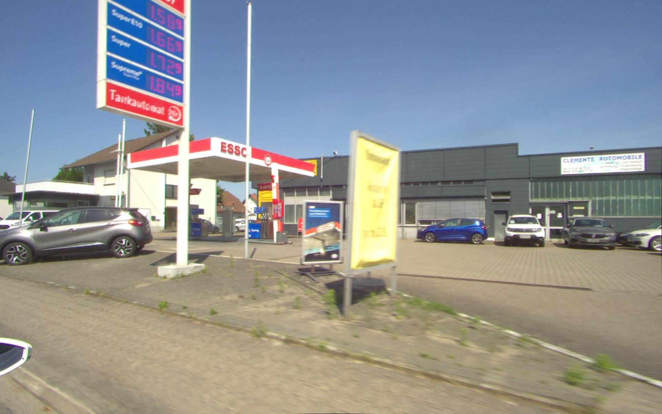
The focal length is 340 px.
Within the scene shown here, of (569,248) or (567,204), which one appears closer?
(569,248)

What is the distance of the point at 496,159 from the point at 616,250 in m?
8.97

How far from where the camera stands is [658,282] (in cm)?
714

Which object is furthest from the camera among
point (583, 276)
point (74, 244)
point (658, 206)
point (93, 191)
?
point (93, 191)

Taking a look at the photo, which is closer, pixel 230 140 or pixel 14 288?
pixel 14 288

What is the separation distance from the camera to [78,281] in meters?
6.87

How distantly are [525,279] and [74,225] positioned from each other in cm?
1227

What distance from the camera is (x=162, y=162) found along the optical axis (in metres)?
17.5

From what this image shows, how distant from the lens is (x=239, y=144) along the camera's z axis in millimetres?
16479

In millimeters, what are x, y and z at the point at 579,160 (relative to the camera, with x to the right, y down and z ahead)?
(15003, -3087, 20451)

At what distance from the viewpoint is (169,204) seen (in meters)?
34.3

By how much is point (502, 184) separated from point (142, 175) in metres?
30.7

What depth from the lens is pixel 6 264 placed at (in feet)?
30.4

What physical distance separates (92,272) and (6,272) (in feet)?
8.03

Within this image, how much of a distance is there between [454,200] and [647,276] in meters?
13.6

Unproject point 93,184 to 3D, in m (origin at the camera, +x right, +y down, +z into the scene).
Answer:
(-23.50, -2.71, 33.50)

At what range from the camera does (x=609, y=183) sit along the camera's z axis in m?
20.1

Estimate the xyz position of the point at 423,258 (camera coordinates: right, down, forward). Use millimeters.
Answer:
(3160, 1502, 11583)

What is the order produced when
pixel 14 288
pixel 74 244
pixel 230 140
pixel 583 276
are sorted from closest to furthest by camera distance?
pixel 14 288 < pixel 583 276 < pixel 74 244 < pixel 230 140

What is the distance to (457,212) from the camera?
21.4 m

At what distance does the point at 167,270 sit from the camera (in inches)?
283

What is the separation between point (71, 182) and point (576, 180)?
41.1m

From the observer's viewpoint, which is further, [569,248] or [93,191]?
[93,191]
